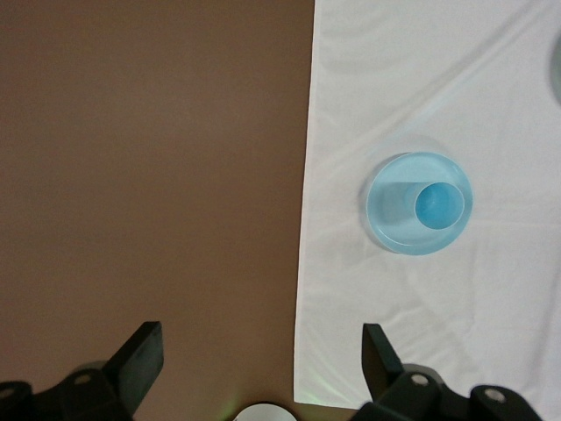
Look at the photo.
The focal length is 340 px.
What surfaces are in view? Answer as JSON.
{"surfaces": ["brown surface", "white cloth"]}
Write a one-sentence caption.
Two dark robot gripper fingers reach into view near a blue cup on a saucer.
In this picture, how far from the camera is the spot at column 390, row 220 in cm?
The spot at column 390, row 220 sits about 60.7 centimeters away.
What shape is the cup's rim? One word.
Round
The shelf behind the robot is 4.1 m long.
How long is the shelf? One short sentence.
The shelf is 4.1 m long.
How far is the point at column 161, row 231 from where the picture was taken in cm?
Its depth is about 63.4 centimeters.
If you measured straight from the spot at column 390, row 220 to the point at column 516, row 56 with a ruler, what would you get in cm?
I get 33.6 centimeters.
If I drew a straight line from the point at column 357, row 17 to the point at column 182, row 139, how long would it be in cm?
Roughly 35.8 centimeters.
